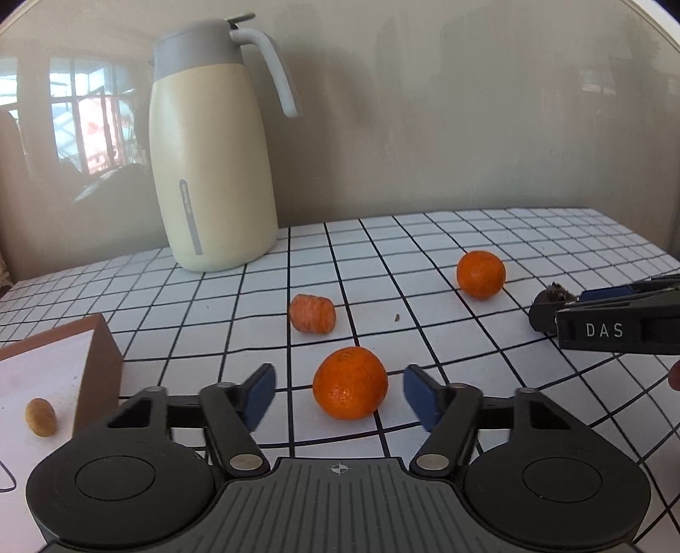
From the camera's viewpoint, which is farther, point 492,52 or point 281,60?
point 492,52

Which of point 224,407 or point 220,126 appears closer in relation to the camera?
point 224,407

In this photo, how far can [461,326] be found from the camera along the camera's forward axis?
0.751 feet

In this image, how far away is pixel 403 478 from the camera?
2.20 inches

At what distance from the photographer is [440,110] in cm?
40.0

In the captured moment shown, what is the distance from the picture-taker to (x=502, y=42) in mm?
340

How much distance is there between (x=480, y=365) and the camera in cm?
19.3

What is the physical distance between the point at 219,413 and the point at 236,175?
27.1 centimetres

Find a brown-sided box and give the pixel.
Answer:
[63, 374]

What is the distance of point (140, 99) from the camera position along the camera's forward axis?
1.087 feet

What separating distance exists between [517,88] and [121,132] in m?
0.629

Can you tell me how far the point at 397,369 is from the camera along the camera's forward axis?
20.0 cm

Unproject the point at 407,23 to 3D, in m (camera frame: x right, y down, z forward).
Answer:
(0.097, -0.387, 0.325)

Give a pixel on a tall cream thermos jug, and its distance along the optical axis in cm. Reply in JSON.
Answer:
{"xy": [212, 170], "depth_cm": 27.7}

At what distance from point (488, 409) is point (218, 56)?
34.9 centimetres

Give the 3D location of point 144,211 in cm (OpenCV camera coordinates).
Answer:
(-30.5, -12.9, 41.8)

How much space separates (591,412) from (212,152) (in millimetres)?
374

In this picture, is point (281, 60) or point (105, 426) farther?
point (281, 60)

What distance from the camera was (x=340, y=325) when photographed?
242mm
